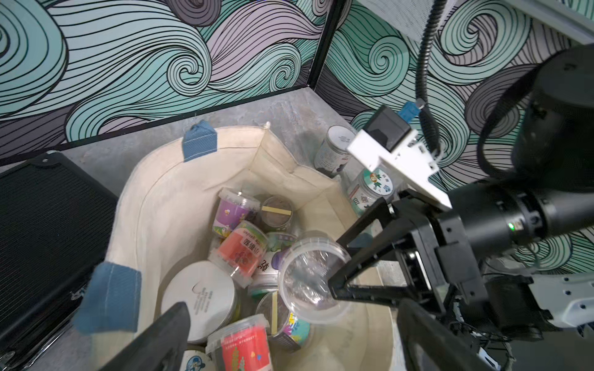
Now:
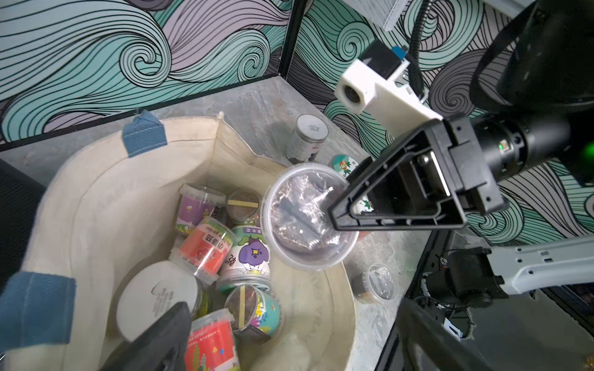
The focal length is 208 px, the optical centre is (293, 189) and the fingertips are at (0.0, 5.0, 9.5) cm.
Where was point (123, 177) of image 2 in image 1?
[177, 180]
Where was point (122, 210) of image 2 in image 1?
[172, 209]
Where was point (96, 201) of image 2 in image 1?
[154, 200]
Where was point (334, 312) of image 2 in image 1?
[369, 328]
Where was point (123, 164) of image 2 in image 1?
[179, 167]
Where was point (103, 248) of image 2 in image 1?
[156, 244]
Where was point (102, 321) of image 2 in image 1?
[151, 314]
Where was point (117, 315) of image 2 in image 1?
[161, 310]
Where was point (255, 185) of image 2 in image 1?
[290, 194]
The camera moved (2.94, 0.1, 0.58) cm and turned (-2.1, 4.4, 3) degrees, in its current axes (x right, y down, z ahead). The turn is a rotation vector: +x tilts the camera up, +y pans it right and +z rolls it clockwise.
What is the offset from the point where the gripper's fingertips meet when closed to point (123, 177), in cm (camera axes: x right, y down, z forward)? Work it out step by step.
Match in image 1: (177, 180)
Lens distortion: small
With the camera's turn undone = (177, 180) rotated by (2.1, -4.4, -3) degrees = (154, 179)
Disparity in x = 154 - 123 = 31 px
Pixels from centre = 154 - 293 = -139 px
Depth = (focal length * move right - pixels from centre * move ahead) / disparity = (208 * 2.94 - (-139) * 0.58) / 31 = (611.52 - (-80.62)) / 31 = 692.14 / 31 = 22.3 cm
Right of the camera = (x - centre x) * depth / focal length = (123 - 293) * 22.3 / 208 = -18.2 cm
Down from the camera = (y - centre y) * depth / focal length = (177 - 189) * 22.3 / 208 = -1.3 cm
From the fingertips = (right, down, depth) - fingertips = (-18.2, -1.3, 22.3) - (0.0, 5.0, 9.5) = (-18.2, -6.3, 12.8) cm
Between the fingers? no
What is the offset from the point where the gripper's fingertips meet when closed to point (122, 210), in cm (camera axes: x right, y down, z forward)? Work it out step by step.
Match in image 1: (172, 209)
Lens distortion: small
With the camera's turn undone = (172, 209) rotated by (2.1, -4.4, -3) degrees = (151, 209)
Disparity in x = 151 - 122 = 29 px
Pixels from centre = 151 - 293 = -142 px
Depth = (focal length * move right - pixels from centre * move ahead) / disparity = (208 * 2.94 - (-142) * 0.58) / 29 = (611.52 - (-82.36)) / 29 = 693.88 / 29 = 23.9 cm
Right of the camera ~ -19.7 cm
Down from the camera ~ 2.2 cm
From the fingertips = (right, down, depth) - fingertips = (-19.7, 2.2, 23.9) - (0.0, 5.0, 9.5) = (-19.7, -2.8, 14.4) cm
Between the fingers? no
